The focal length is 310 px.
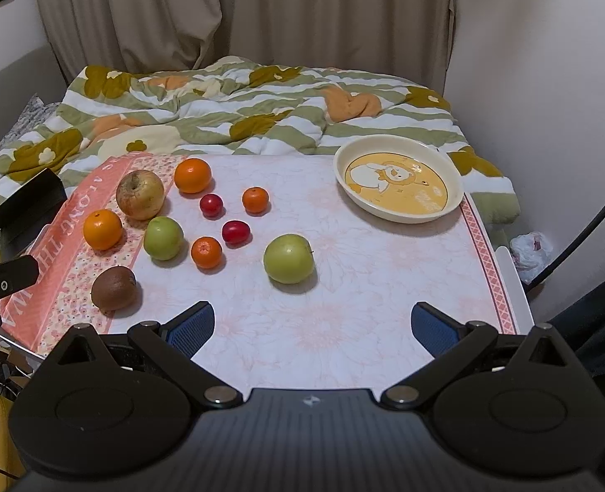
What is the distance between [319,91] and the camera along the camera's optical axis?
38.39 inches

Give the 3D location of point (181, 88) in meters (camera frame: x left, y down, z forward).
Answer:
(0.468, -0.595, 1.008)

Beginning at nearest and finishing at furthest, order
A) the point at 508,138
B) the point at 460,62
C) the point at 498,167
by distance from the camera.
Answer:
the point at 508,138 < the point at 498,167 < the point at 460,62

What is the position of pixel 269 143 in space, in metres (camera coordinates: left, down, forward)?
(0.085, -0.263, 0.764)

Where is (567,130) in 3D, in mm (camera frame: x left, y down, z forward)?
(-699, -295, 549)

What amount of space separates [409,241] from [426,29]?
54.07 inches

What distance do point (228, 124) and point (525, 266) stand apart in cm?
97.2

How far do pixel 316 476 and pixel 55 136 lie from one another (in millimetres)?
1274

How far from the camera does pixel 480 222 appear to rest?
0.39 meters

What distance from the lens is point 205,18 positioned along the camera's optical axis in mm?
1055

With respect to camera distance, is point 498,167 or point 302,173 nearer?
point 302,173

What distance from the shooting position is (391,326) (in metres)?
0.31

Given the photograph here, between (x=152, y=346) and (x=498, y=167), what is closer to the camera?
(x=152, y=346)

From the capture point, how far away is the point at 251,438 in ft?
0.15

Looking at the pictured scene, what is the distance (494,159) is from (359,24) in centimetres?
89.4

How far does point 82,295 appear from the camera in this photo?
1.055 feet

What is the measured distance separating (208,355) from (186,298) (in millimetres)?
73

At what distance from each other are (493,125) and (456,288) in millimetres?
915

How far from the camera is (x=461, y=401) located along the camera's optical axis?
0.05 meters

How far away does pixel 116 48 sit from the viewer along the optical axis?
1.14 meters

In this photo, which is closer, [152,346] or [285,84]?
[152,346]

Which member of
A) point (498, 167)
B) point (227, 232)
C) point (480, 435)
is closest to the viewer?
point (480, 435)

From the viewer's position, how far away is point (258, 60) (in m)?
1.36
